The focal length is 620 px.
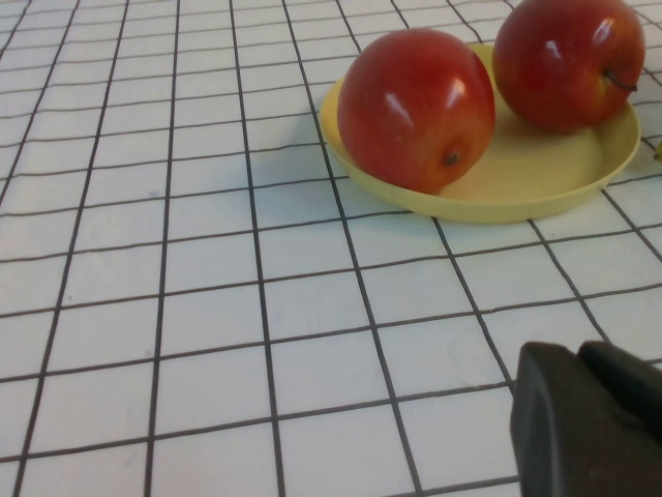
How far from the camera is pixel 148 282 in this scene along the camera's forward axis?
0.299 m

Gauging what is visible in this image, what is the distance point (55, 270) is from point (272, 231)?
0.353 ft

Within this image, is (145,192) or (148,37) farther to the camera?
(148,37)

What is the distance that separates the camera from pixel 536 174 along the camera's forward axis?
0.343m

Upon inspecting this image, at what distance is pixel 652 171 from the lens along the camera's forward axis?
343 millimetres

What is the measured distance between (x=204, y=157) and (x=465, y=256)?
169mm

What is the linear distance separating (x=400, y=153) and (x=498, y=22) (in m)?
0.262

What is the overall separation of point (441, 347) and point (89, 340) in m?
0.152

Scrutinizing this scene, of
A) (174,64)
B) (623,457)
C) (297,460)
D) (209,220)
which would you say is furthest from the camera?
(174,64)

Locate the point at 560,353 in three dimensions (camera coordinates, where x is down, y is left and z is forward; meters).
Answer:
(0.016, -0.039, 0.105)

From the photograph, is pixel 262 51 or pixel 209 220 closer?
pixel 209 220

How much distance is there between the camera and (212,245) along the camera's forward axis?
0.316 metres

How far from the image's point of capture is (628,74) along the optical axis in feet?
1.123

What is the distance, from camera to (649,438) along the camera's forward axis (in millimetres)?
79

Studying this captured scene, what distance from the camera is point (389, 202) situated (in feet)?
1.090

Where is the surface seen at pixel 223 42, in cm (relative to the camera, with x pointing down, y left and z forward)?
(-16.6, 8.0, 49.0)

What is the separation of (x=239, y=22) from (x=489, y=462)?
41.6cm

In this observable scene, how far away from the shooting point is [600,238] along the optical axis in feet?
1.001

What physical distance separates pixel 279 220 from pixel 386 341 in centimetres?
9.7

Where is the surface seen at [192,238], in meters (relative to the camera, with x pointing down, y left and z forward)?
(-0.009, 0.069, 0.320)

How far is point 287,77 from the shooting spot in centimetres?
44.5

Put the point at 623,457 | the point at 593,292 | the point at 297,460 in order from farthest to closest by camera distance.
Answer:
the point at 593,292, the point at 297,460, the point at 623,457

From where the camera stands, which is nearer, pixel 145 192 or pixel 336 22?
pixel 145 192
